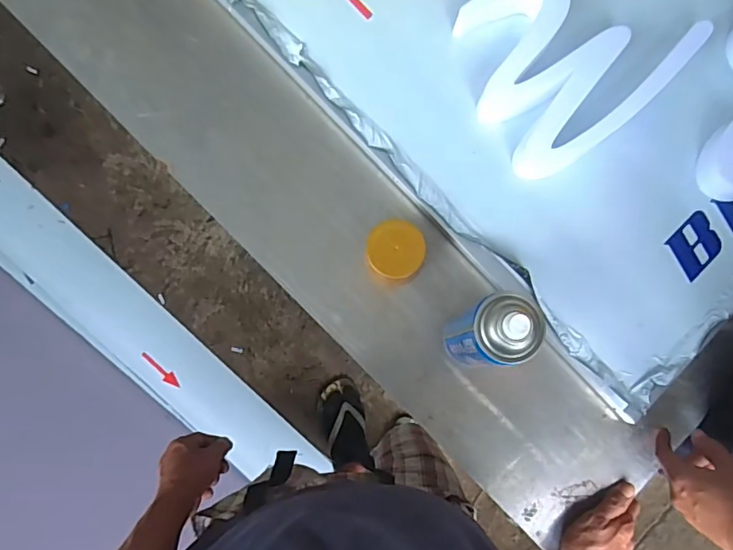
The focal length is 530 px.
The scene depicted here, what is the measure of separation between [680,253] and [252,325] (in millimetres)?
1027

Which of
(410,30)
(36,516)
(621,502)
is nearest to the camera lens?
(621,502)

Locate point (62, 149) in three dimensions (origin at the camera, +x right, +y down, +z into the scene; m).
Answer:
(-0.756, -0.309, 1.450)

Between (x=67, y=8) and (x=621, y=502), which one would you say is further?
(x=67, y=8)

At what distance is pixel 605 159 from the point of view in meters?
0.594

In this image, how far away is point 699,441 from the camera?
1.695ft

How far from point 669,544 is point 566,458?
3.370 ft

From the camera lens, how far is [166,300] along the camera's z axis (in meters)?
1.362

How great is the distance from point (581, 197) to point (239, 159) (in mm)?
390

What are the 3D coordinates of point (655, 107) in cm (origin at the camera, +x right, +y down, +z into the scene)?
(33.9, -19.6, 60.3)

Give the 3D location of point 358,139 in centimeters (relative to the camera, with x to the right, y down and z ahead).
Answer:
(-0.6, -15.0, 60.9)

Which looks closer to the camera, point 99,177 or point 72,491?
point 72,491

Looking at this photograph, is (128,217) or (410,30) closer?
(410,30)

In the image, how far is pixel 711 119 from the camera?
0.617 m

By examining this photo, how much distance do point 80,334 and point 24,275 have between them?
0.200 meters

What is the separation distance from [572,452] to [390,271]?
29.7 centimetres

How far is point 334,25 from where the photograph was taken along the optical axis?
632mm

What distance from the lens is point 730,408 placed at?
554 millimetres

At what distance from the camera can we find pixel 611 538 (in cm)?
52.9

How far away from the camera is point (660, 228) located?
1.950 ft

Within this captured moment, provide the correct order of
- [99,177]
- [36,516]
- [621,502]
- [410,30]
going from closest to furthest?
[621,502], [410,30], [36,516], [99,177]

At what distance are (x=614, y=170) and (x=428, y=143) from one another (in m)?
0.217

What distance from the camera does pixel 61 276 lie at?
1.328m
